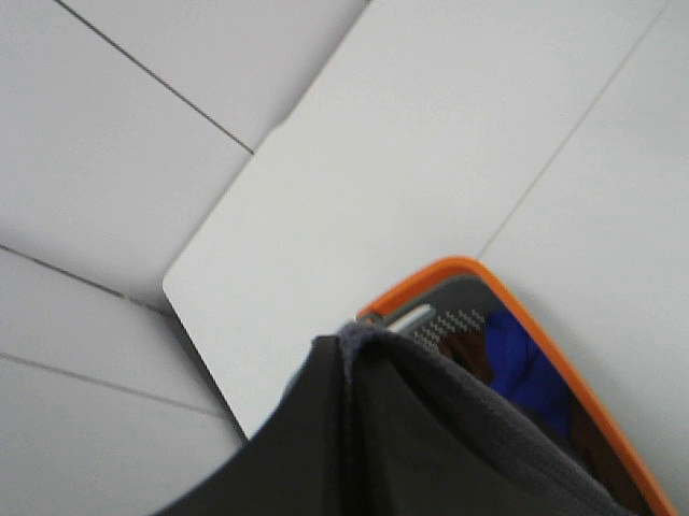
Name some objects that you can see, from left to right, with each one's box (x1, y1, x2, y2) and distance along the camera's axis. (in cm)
- orange storage bin: [357, 257, 677, 515]; 53.6 cm
- brown object: [439, 332, 494, 384]; 56.3 cm
- blue cloth: [486, 312, 571, 440]; 51.3 cm
- brown object: [571, 397, 652, 515]; 46.3 cm

